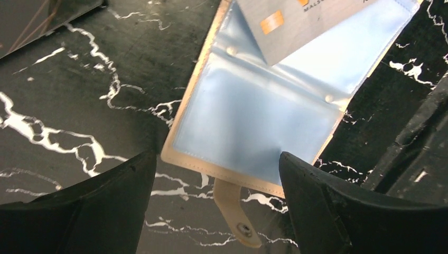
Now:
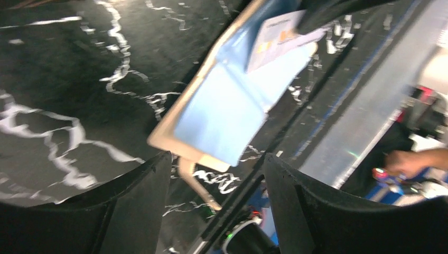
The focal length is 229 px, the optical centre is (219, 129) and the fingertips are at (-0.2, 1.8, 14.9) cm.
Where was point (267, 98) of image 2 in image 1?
[338, 90]
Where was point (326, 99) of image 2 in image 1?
out of view
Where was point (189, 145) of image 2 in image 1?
[210, 160]
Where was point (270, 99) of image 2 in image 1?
[343, 90]
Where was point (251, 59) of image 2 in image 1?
[262, 44]
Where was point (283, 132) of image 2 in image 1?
[417, 140]
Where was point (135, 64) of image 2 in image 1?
[125, 77]
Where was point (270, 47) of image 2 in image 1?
[287, 19]
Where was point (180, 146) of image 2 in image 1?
[201, 163]
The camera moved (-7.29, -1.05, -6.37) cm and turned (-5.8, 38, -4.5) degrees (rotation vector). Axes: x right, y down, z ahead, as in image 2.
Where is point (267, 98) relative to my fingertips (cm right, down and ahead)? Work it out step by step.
In image 1: (338, 90)
Lens distortion: small
Corrected for the turn = (338, 90) rotated by (5.8, -38, 4.5) degrees = (180, 73)
Shift in x = 180 − 267 = -87 px
Pixels from centre = 180 − 219 = -39 px
Depth = (focal length × move right − pixels from centre × move ahead) ÷ shift = (229 × (-7.29) − (-39) × (-6.37)) ÷ (-87) = (-1669.41 − 248.43) ÷ (-87) = -1917.84 ÷ (-87) = 22.0 cm
Right of the camera = (x − centre x) × depth ÷ focal length = (267 − 219) × 22.0 ÷ 229 = 4.6 cm
Down from the camera = (y − centre y) × depth ÷ focal length = (98 − 129) × 22.0 ÷ 229 = -3.0 cm
Offset = (right, down, depth) − fingertips = (4.6, -3.0, 22.0) − (-0.2, 1.8, 14.9) = (4.8, -4.8, 7.1) cm
Is that point where the fingertips would close? no
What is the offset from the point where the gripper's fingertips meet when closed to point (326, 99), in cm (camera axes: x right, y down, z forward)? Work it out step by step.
In image 1: out of view, so can't triangulate
Depth by eye ≈ 32.9 cm
Right of the camera = (x − centre x) × depth ÷ focal length = (326 − 219) × 32.9 ÷ 229 = 15.4 cm
Down from the camera = (y − centre y) × depth ÷ focal length = (99 − 129) × 32.9 ÷ 229 = -4.3 cm
Offset = (right, down, depth) − fingertips = (15.4, -4.3, 32.9) − (-0.2, 1.8, 14.9) = (15.6, -6.1, 18.0) cm
Is that point where the fingertips would close? no
